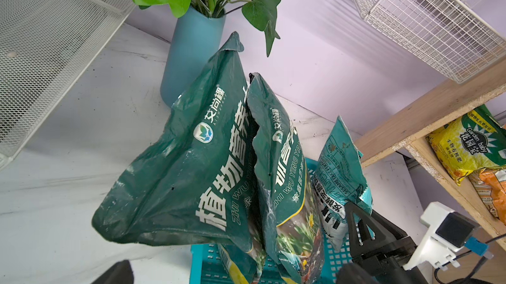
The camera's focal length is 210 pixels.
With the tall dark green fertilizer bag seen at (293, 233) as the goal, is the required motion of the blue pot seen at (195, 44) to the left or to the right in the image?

right

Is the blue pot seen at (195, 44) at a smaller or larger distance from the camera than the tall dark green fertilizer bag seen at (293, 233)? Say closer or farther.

farther

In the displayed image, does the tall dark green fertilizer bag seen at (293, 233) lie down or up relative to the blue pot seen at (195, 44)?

down

